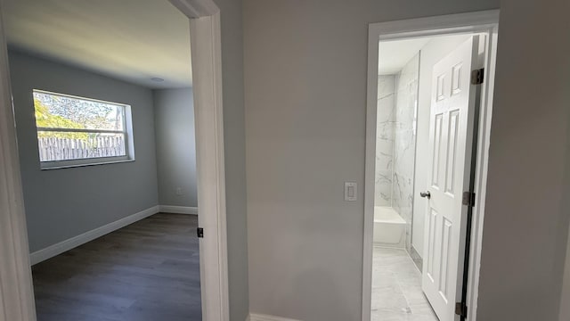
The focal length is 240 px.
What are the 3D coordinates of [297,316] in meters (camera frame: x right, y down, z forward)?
(0.09, 1.15, 1.75)

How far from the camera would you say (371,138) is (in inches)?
60.3

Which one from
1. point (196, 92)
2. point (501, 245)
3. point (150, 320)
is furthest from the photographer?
point (150, 320)

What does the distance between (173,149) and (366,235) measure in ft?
14.0

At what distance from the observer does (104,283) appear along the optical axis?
2.53 m

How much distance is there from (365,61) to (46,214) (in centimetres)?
407

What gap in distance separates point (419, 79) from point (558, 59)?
2.75 m

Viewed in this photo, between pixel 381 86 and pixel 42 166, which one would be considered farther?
pixel 381 86

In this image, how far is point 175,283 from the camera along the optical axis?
254 centimetres

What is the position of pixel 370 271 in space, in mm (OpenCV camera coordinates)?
(579, 755, 1621)

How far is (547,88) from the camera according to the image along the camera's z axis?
0.44 metres

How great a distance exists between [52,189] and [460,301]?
4.52 m

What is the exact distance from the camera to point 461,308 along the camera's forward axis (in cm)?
166

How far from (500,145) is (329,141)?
1.04 metres

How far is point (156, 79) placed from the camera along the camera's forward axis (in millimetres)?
3934

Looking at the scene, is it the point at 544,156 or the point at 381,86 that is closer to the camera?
the point at 544,156

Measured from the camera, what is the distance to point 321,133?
1.61m

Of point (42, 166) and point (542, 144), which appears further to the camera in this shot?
point (42, 166)

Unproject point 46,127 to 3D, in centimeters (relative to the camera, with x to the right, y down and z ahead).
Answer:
(-308, -43, 307)

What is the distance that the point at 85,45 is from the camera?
8.25ft

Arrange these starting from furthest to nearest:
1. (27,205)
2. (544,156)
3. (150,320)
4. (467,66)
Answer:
(27,205) → (150,320) → (467,66) → (544,156)

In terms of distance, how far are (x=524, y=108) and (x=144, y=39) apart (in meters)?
2.86

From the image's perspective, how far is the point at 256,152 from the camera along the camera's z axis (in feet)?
5.60
